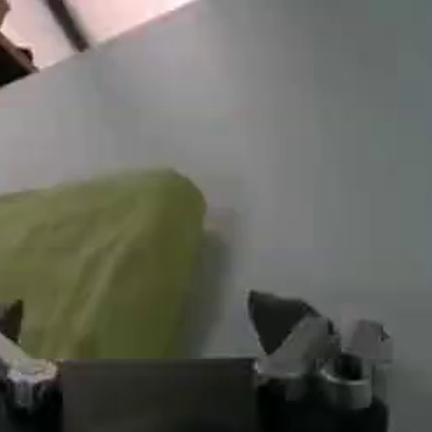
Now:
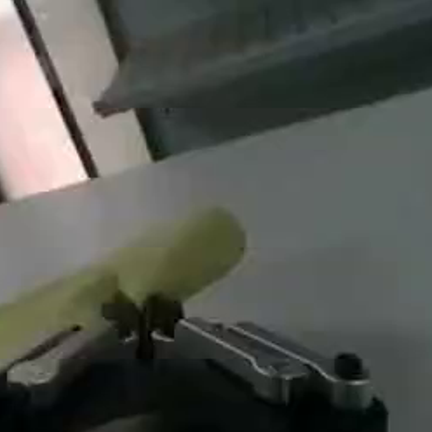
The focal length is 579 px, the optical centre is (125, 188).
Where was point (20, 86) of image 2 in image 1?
out of view
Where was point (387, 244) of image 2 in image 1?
out of view
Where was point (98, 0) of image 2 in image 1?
out of view
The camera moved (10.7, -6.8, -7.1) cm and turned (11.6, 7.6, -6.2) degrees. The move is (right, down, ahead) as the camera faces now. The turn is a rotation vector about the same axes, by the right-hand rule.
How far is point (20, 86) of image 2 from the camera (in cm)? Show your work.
Match in image 1: out of view, so can't triangulate
Estimated depth ~ 184.9 cm
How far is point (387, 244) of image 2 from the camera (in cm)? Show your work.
Match in image 1: out of view, so can't triangulate
Estimated depth ~ 34.5 cm
